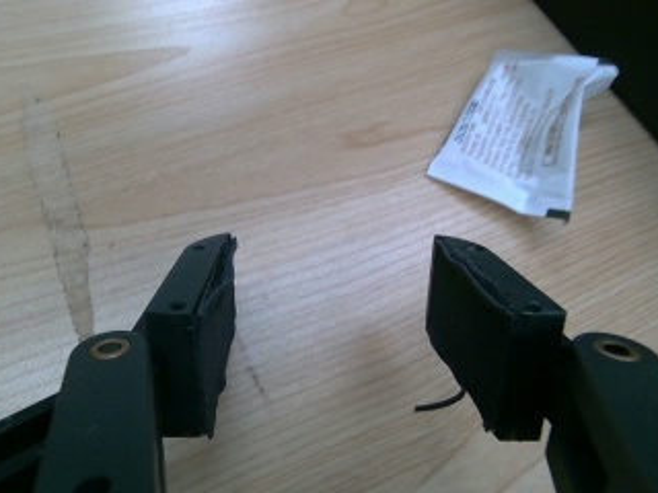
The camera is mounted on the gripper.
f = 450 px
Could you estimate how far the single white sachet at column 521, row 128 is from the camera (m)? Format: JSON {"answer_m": 0.156}
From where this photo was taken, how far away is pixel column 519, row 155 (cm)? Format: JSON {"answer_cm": 15.2}
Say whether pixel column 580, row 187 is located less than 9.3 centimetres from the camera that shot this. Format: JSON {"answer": false}
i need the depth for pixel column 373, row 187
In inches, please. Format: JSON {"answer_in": 5.7}
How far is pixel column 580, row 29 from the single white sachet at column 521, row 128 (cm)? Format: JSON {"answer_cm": 6.9}
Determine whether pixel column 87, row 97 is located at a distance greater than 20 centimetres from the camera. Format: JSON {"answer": false}
